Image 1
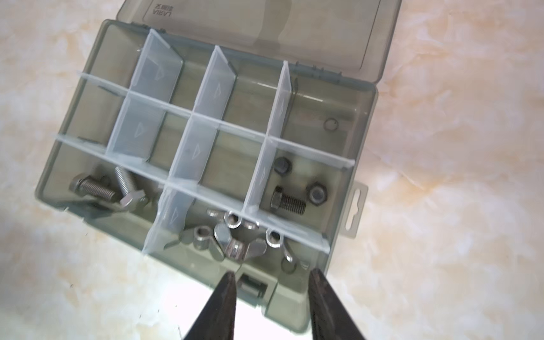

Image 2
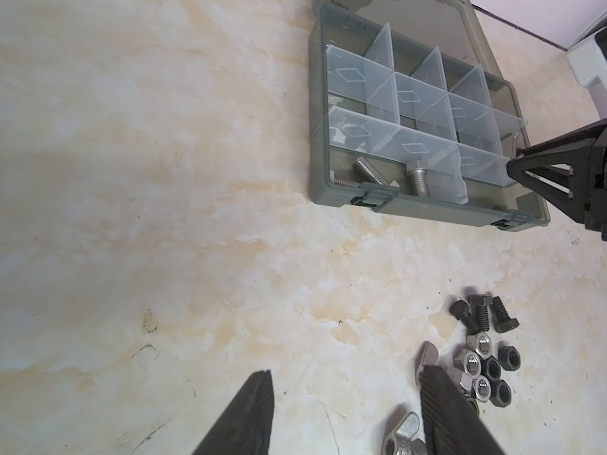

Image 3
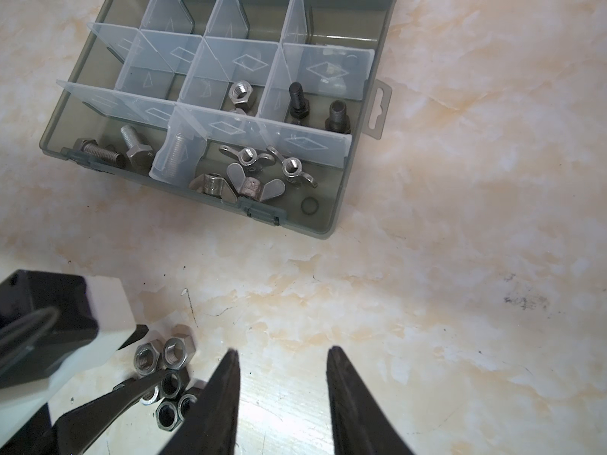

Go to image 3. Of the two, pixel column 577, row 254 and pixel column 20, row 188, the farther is pixel column 20, row 188.
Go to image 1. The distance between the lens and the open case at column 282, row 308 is 18.6 cm.
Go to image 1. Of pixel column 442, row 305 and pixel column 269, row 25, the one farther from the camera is pixel column 269, row 25.
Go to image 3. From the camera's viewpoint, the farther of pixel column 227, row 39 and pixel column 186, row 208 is pixel column 186, row 208.
